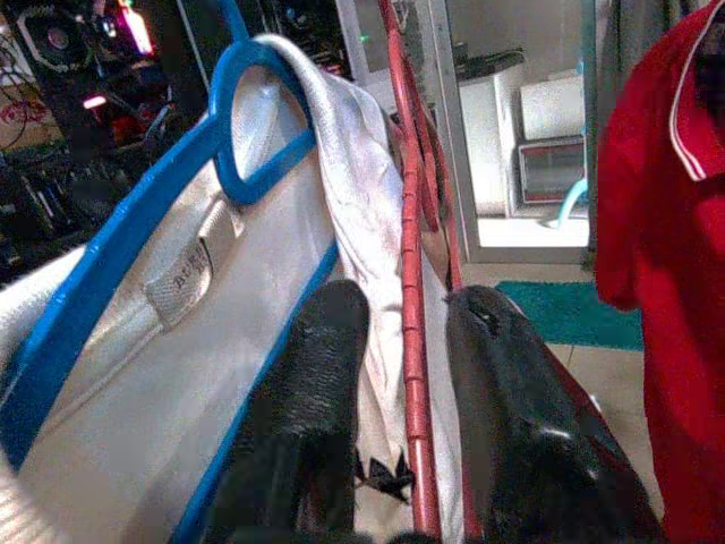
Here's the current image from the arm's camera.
Let me know the depth of the spot at pixel column 562, row 444.
(a) 2.8cm (b) 6.0cm
(b)
Find the distance between the spot at pixel column 562, row 444 and the spot at pixel column 146, row 296.
(a) 9.5cm (b) 17.1cm
(a)
Taking the spot at pixel column 286, row 392 as the reference, how far behind it is the spot at pixel column 84, row 372 in depth?
(a) 3.4cm (b) 7.3cm
(a)
